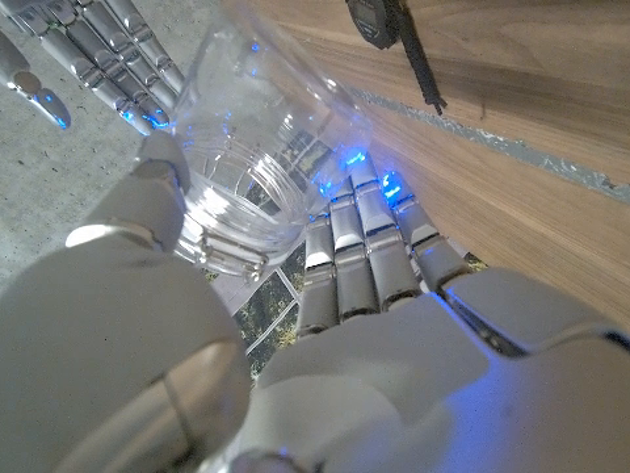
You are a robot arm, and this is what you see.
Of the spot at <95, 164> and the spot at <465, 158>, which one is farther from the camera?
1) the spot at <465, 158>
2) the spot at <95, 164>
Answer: 2
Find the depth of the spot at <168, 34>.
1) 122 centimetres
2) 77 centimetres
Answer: 2
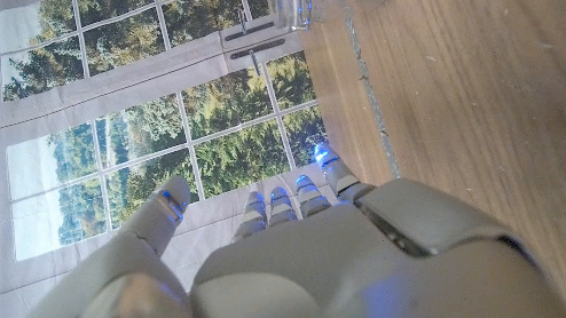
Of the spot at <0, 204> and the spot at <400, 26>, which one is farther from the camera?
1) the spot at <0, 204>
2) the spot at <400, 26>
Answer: 1
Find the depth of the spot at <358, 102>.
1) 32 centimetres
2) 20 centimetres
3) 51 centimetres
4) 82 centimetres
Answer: 1
